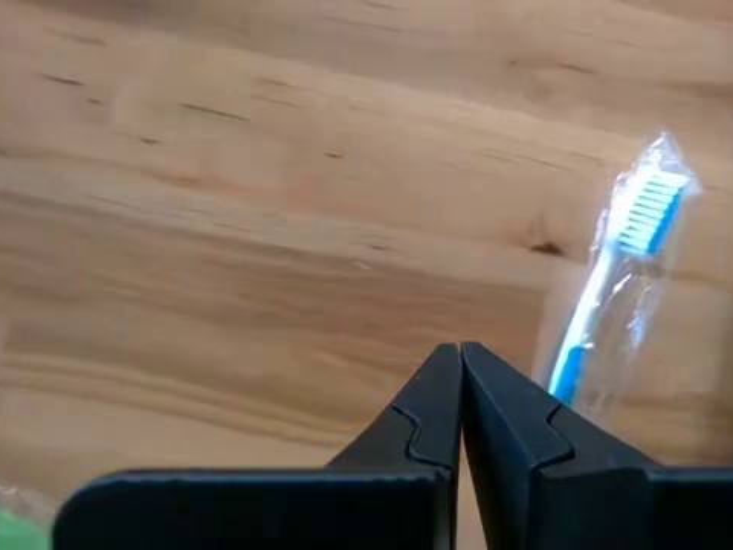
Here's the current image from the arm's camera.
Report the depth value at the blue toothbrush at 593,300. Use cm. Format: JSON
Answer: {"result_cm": 16.6}
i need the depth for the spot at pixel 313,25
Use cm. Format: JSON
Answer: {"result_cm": 16.1}
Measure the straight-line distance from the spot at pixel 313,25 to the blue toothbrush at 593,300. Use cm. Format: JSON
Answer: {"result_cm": 13.1}
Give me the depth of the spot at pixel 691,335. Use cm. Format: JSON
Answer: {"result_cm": 16.7}
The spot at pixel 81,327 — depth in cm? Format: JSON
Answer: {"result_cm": 16.6}
